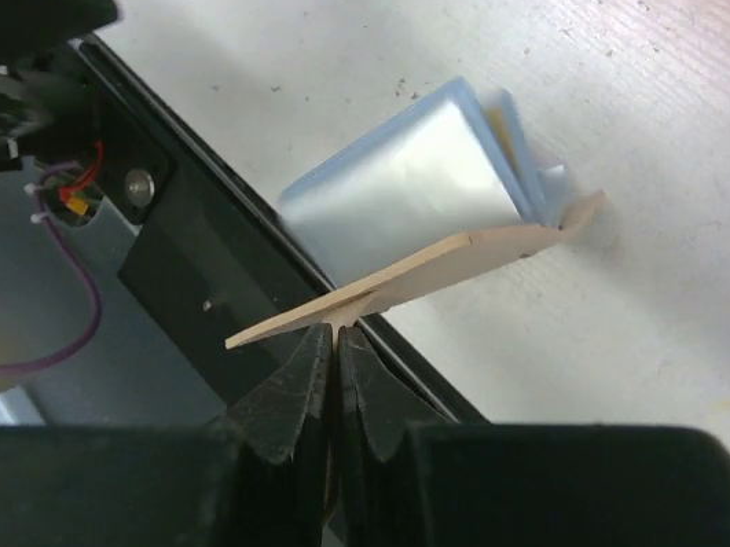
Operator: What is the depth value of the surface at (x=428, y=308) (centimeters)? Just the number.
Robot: 33.6
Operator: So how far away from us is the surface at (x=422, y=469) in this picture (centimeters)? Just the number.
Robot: 3.7
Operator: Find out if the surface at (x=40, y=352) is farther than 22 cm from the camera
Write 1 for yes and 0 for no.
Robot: 1
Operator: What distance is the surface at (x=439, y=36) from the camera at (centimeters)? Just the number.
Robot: 30.0
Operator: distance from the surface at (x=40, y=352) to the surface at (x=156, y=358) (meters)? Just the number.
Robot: 0.167
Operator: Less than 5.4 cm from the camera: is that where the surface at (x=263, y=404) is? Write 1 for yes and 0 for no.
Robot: 0
